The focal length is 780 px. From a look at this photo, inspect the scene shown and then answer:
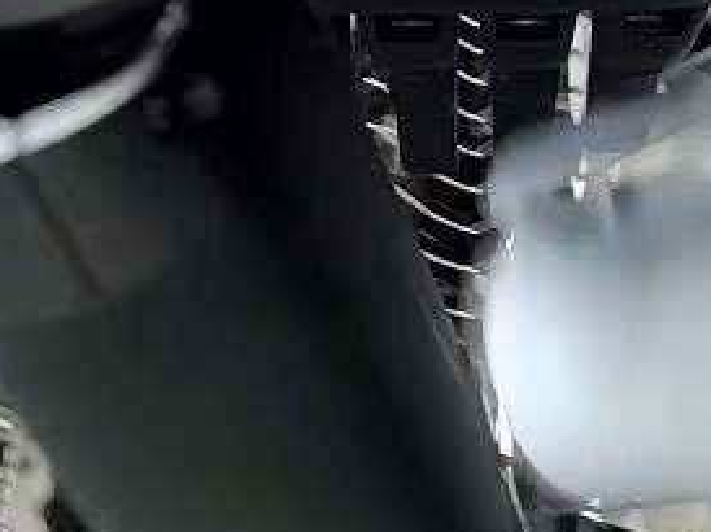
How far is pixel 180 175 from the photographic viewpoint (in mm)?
54

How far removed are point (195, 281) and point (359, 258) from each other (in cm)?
1.4

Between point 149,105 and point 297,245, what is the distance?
0.015m

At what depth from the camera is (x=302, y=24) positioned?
0.061 meters

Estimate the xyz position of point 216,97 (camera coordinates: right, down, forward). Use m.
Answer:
(-0.009, -0.012, 0.055)

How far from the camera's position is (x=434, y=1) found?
0.243ft

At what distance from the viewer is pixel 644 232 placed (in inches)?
4.90

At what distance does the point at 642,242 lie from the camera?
12.5cm

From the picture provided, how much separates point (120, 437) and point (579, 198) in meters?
0.083

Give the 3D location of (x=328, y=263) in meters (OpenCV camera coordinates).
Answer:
(-0.002, 0.000, 0.062)

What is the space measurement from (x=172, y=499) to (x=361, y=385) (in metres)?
0.017

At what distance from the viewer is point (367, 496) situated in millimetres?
69

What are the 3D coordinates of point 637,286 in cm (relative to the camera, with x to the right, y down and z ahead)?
(4.6, 0.4, 12.4)

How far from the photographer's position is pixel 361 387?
66 mm

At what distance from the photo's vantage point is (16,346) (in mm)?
58

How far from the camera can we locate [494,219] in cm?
11.9
